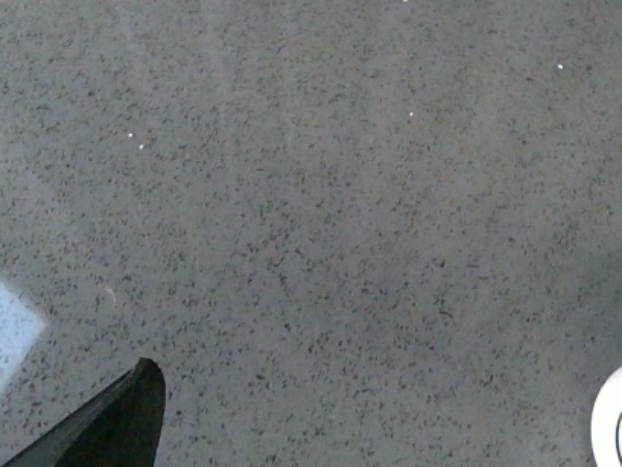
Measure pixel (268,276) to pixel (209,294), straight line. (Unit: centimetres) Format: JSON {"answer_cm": 3.0}
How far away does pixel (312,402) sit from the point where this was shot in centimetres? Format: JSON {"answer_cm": 27.2}
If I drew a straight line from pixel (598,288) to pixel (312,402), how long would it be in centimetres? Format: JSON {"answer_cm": 15.8}
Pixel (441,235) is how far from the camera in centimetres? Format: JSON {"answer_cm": 31.8}
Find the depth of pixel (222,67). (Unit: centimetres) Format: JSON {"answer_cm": 38.1}
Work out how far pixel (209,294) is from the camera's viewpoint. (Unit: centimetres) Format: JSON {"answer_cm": 30.0}
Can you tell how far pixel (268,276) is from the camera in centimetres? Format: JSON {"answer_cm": 30.5}
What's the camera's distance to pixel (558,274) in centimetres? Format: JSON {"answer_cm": 30.6}
